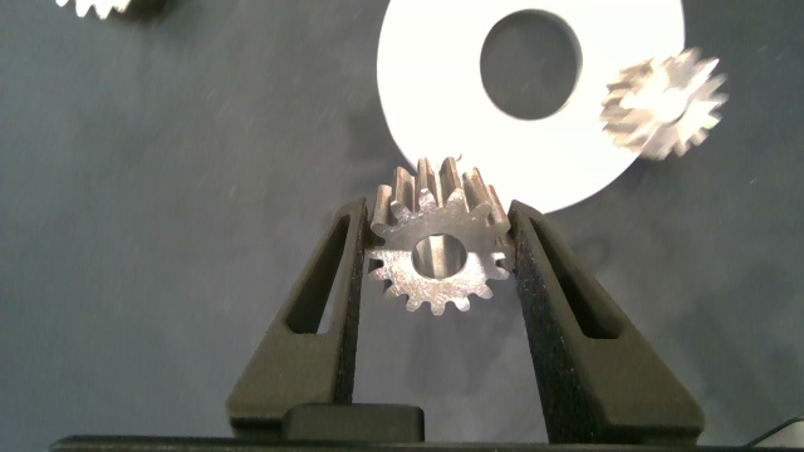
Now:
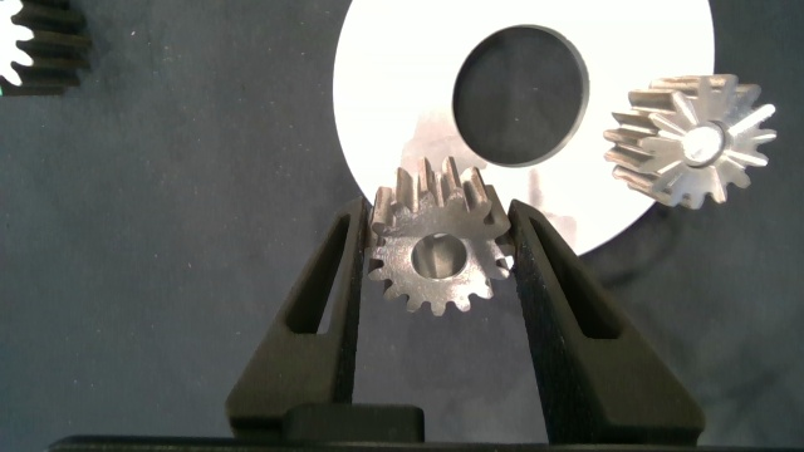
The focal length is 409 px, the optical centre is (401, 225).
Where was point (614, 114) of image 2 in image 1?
[608, 86]
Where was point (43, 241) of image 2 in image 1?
[104, 158]
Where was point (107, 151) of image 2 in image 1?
[176, 81]
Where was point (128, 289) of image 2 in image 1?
[174, 209]
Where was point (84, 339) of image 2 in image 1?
[125, 255]
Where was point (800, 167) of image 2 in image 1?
[745, 147]
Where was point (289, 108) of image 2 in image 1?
[340, 58]
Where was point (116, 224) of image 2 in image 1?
[173, 147]
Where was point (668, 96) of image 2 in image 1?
[647, 64]
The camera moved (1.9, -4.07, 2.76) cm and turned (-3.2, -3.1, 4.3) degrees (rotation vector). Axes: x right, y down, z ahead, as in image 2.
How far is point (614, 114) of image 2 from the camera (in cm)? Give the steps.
Match in image 1: (608, 86)
Lens distortion: small
With the camera's turn undone = (608, 86) rotated by (3.2, 3.1, -4.3) degrees = (629, 39)
Shift in y = 39 - 114 = -75 px
Pixels from centre = 39 - 225 = -186 px
Depth = (focal length × move down - pixels from centre × move ahead) / shift = (409 × (-4.07) - (-186) × 2.76) / (-75) = (-1664.63 - (-513.36)) / (-75) = -1151.27 / (-75) = 15.4 cm
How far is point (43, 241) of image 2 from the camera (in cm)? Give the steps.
Match in image 1: (104, 158)
Lens distortion: small
With the camera's turn undone = (104, 158) rotated by (3.2, 3.1, -4.3) degrees = (129, 158)
Shift in x = 129 - 43 = 86 px
Pixels from centre = 129 - 401 = -272 px
Depth = (focal length × move right - pixels from centre × move ahead) / shift = (409 × 1.9 - (-272) × 2.76) / 86 = (777.1 - (-750.72)) / 86 = 1527.82 / 86 = 17.8 cm
